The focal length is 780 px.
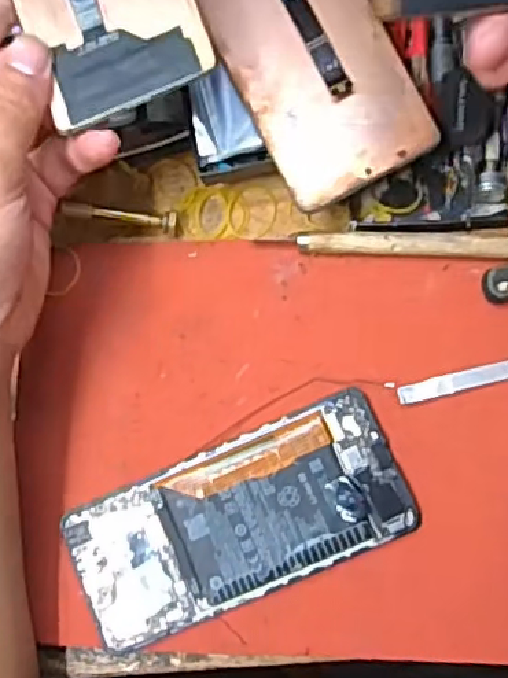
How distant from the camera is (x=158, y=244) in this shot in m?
0.410

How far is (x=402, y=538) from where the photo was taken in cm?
35.4

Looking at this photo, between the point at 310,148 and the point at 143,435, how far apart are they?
157 mm

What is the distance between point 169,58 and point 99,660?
0.272m

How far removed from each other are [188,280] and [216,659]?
0.187 metres

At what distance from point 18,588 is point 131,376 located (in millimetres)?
115

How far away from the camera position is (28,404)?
395mm

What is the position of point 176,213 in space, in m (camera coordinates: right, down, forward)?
(-0.040, -0.062, 0.413)

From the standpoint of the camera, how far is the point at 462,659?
13.25 inches

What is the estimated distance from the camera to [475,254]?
0.382 meters

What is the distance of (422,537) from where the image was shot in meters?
0.354

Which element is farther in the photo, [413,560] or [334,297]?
[334,297]

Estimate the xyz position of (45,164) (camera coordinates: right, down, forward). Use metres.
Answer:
(-0.092, -0.075, 0.362)

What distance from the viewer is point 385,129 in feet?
1.233

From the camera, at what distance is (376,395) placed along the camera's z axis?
1.229ft

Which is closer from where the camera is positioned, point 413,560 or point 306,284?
point 413,560

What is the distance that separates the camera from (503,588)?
1.133 ft

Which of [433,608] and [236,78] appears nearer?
[433,608]

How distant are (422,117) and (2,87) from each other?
182 mm

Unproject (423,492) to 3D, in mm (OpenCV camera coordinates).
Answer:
(79, 72, 360)

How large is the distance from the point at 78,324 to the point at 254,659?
188mm
